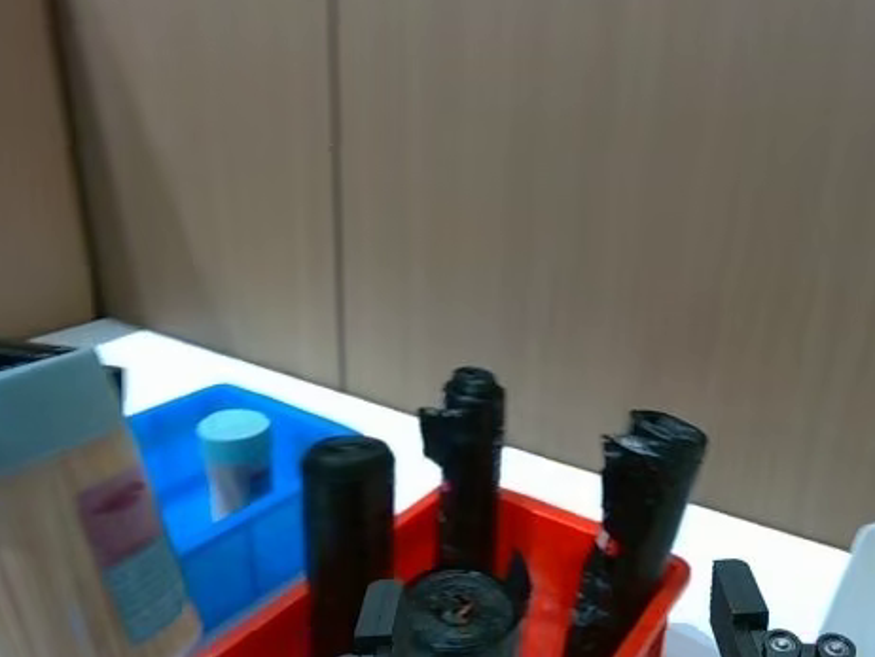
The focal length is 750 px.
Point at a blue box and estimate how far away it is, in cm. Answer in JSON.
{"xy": [235, 557], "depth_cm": 46.1}
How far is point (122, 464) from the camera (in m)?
0.18
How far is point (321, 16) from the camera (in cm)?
66.0
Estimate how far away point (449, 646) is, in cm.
24.6
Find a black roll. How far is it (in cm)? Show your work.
Pixel: (345, 470)
Opposite edges: (305, 553), (391, 553)
Apparent size = 391 - 305 = 86 px
Actual size ~ 4.1 cm
Distance from the camera = focal length * actual size / apparent size = 750 * 4.1 / 86 = 35.8 cm
